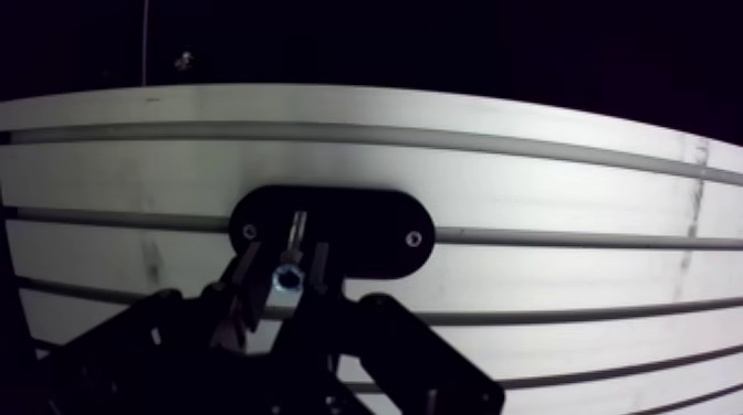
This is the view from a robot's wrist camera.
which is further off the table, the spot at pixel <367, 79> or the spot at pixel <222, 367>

The spot at pixel <222, 367> is higher.

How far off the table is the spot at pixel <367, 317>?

Its height is 100 mm.

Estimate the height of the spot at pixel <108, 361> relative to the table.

It's 125 mm up.

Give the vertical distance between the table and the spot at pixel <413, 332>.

Its height is 108 mm.

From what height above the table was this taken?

It's 211 mm up.

